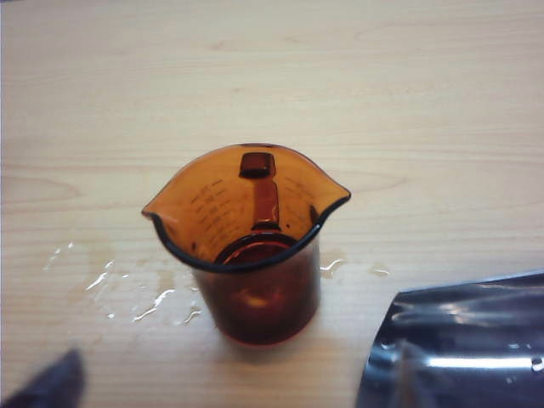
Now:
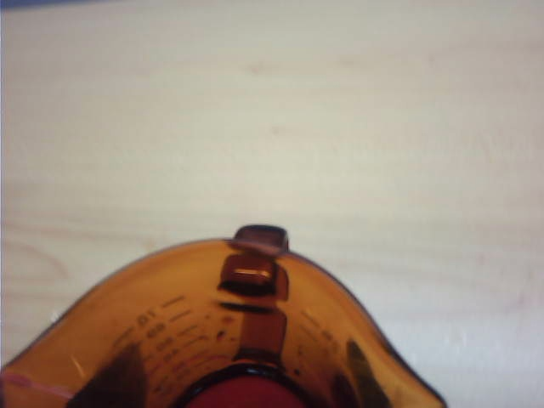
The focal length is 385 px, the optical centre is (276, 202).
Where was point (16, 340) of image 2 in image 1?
[47, 236]
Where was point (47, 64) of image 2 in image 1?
[28, 49]
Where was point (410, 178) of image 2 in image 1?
[337, 116]
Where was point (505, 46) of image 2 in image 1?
[412, 23]
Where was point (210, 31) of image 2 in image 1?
[174, 17]
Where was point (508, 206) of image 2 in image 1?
[402, 128]
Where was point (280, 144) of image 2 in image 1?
[240, 99]
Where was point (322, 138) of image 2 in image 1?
[272, 93]
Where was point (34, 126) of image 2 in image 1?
[28, 97]
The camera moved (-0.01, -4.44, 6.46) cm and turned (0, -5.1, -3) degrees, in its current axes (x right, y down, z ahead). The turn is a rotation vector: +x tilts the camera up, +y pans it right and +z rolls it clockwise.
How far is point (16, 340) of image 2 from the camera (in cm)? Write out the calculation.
In image 1: (47, 236)
Lens distortion: small
Corrected for the turn = (47, 236) rotated by (0, 5.1, 3) degrees = (90, 224)
Disparity in y = 224 - 340 = -116 px
Pixels from centre = 224 - 202 = 22 px
Depth = (focal length × move down - pixels from centre × move ahead) / disparity = (385 × (-4.44) - 22 × 6.46) / (-116) = (-1709.4 - 142.12) / (-116) = -1851.52 / (-116) = 16.0 cm
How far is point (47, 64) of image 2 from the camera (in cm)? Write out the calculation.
In image 1: (28, 49)
Lens distortion: small
Corrected for the turn = (28, 49) rotated by (0, 5.1, 3) degrees = (82, 45)
Disparity in x = 82 - 47 = 35 px
Pixels from centre = 82 - 276 = -194 px
Depth = (focal length × move right - pixels from centre × move ahead) / disparity = (385 × (-0.01) - (-194) × 6.46) / 35 = (-3.85 - (-1253.24)) / 35 = 1249.39 / 35 = 35.7 cm
